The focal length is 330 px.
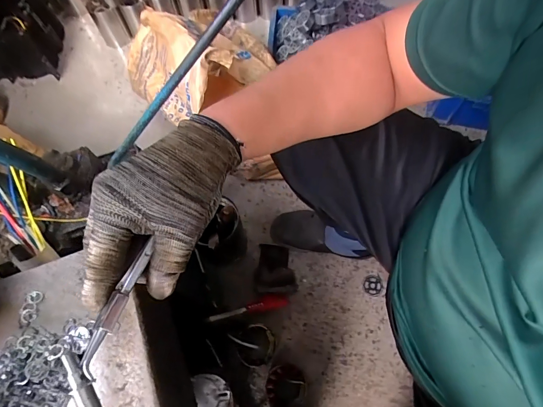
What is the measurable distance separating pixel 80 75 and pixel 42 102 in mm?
153

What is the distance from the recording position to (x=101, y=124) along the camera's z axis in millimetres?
1075

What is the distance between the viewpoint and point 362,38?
0.344m

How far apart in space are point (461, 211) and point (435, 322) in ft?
0.384

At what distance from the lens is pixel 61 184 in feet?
1.679

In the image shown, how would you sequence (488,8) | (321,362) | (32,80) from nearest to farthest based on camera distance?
(488,8), (321,362), (32,80)

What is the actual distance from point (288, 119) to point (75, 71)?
1147 mm

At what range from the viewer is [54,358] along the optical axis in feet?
1.167

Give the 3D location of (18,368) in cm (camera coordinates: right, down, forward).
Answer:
(-25.1, 16.4, 35.2)

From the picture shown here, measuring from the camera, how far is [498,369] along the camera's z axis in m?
0.273

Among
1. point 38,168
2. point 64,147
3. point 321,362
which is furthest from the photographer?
point 64,147

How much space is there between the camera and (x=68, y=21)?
4.208 ft

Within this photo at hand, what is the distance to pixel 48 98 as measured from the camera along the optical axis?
3.642 ft

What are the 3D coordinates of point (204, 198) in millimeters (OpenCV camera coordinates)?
(-51, -4, 264)

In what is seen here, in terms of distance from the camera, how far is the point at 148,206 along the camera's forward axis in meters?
0.247

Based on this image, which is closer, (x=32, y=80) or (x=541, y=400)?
(x=541, y=400)

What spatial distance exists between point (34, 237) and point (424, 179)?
0.550 metres

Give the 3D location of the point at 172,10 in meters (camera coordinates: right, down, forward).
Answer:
(-0.334, -0.656, 1.165)

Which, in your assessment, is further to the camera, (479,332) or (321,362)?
(321,362)

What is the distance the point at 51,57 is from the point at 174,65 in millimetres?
618

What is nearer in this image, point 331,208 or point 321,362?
point 331,208

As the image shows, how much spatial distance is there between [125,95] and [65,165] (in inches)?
24.92

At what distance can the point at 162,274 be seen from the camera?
26.3 cm
